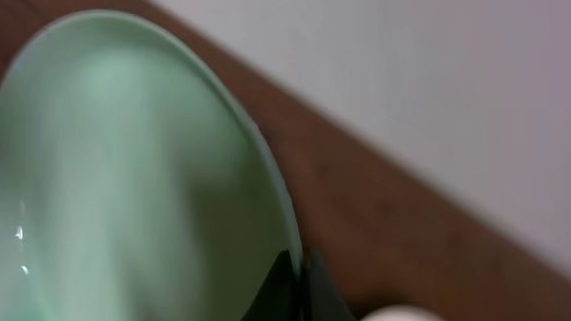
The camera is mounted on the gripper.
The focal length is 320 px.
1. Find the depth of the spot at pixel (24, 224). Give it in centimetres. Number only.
15.1
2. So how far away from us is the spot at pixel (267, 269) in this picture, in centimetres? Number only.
10.5
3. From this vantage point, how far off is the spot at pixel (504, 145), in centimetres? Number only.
26.8
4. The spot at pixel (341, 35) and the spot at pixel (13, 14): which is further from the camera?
spot at pixel (13, 14)
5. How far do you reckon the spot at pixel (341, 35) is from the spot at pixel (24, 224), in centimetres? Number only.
26.6
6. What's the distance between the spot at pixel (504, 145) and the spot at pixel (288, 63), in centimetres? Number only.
20.3
